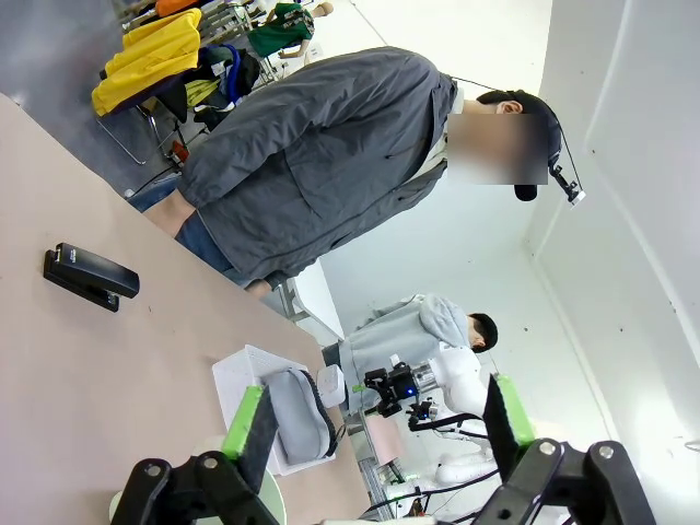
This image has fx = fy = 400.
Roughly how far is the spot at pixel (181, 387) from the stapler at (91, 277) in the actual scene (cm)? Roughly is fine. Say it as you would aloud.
twenty-two centimetres

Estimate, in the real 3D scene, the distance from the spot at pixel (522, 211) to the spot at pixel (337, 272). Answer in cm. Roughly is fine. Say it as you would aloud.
one hundred sixty-nine centimetres

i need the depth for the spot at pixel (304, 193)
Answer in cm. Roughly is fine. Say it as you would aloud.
seventy-nine centimetres

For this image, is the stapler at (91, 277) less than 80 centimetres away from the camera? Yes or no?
yes

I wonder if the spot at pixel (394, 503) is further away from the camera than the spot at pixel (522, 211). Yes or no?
no

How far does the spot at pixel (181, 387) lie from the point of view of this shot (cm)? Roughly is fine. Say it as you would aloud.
fifty centimetres

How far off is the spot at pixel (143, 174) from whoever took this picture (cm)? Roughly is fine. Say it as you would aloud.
two hundred nine centimetres

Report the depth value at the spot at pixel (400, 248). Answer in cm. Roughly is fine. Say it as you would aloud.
three hundred twenty-nine centimetres

